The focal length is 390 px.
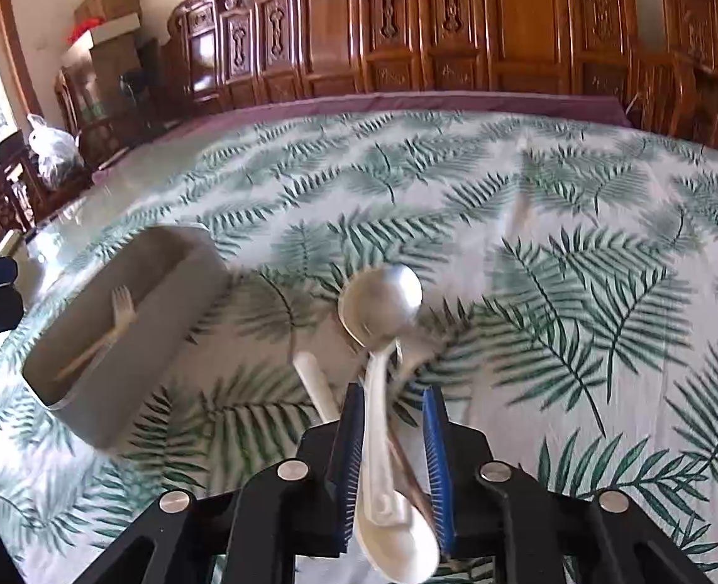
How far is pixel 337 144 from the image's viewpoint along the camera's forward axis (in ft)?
1.846

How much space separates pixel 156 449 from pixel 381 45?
4.444 ft

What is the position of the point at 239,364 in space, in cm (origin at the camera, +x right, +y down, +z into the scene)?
(-8.8, 5.2, 27.2)

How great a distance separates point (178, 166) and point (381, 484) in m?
0.738

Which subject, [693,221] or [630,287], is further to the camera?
[693,221]

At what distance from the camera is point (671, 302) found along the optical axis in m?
0.225

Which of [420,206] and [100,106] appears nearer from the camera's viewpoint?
[420,206]

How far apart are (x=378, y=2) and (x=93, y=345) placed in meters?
1.344

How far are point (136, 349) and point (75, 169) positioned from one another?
1.851 meters

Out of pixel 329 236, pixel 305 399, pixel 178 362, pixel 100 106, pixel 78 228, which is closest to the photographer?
pixel 305 399

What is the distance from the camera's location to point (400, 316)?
0.254 meters

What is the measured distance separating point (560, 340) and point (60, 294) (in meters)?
0.592

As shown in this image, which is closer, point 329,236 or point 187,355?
point 187,355

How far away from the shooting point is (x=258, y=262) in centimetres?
36.3

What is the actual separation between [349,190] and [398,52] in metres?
1.007

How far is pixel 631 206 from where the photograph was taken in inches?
12.63

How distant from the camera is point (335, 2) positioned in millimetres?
1138

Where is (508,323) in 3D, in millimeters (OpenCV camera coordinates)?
(101, 21, 249)

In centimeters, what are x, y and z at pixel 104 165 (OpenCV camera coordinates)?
(-116.4, -57.0, 141.4)

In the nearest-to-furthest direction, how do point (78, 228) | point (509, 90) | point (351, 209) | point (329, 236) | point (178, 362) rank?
point (178, 362), point (329, 236), point (351, 209), point (78, 228), point (509, 90)

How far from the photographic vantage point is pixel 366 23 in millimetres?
1137

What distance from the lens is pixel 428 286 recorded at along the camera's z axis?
29.2 centimetres

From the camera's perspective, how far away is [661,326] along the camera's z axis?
213mm
